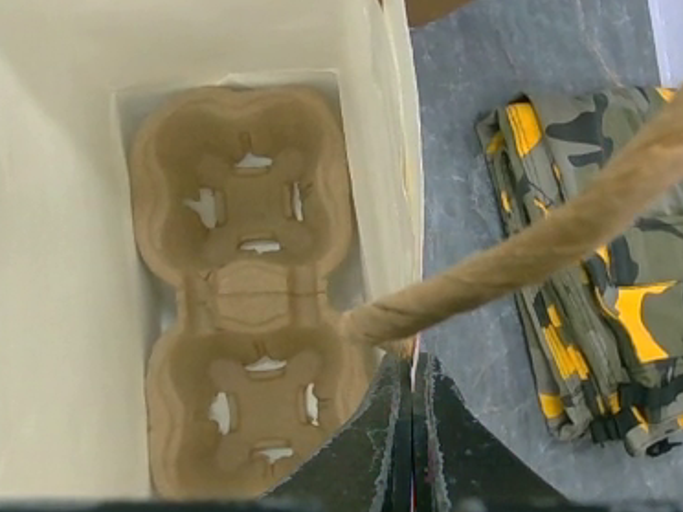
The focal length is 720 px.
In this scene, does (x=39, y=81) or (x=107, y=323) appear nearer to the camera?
(x=39, y=81)

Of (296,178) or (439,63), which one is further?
(439,63)

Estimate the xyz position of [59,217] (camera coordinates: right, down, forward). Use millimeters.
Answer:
(-113, -15, 304)

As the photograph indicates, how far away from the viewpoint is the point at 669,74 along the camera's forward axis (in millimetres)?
700

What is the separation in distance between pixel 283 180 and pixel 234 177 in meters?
0.025

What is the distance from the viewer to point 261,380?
355mm

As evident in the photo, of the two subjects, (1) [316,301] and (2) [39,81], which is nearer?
(2) [39,81]

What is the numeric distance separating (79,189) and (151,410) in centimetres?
10.4

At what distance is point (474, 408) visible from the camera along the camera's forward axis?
49.3 centimetres

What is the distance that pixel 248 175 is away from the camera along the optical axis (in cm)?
37.4

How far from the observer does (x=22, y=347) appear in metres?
0.268

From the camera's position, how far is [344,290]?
356mm

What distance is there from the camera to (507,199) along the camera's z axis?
0.525 m

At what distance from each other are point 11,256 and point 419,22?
0.345m

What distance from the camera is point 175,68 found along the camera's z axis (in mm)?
352

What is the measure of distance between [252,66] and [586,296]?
11.98 inches

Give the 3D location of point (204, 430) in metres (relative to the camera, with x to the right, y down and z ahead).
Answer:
(-0.063, 0.082, 0.345)
